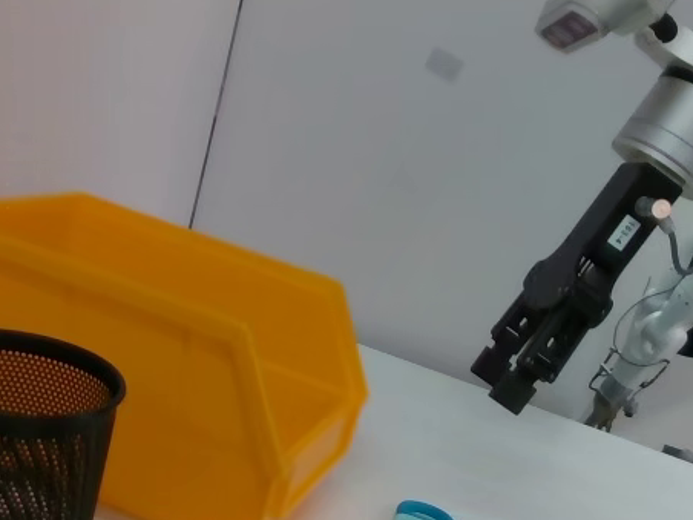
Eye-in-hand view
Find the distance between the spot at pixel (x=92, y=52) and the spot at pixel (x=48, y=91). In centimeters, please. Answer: 5 centimeters
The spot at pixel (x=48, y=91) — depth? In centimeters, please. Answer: 63 centimeters
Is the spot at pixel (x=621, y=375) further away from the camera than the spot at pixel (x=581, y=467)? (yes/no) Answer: yes
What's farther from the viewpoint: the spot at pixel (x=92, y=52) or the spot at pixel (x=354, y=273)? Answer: the spot at pixel (x=354, y=273)
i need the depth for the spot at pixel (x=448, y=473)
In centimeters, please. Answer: 64 centimeters
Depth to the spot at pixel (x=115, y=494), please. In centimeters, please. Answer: 47 centimeters
